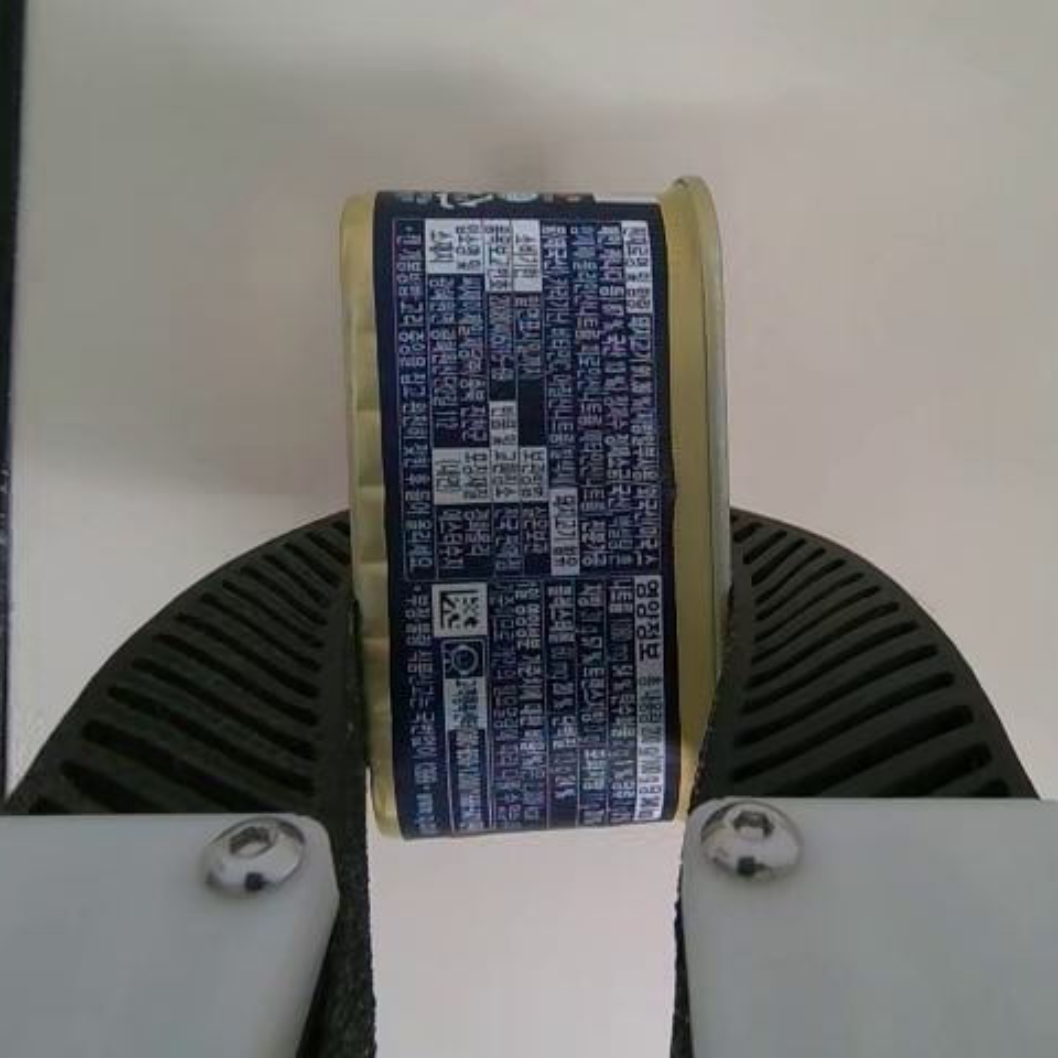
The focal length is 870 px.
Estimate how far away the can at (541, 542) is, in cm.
10.7
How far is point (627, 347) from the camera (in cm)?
10.5
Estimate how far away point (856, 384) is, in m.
0.200
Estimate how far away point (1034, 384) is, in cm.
21.3
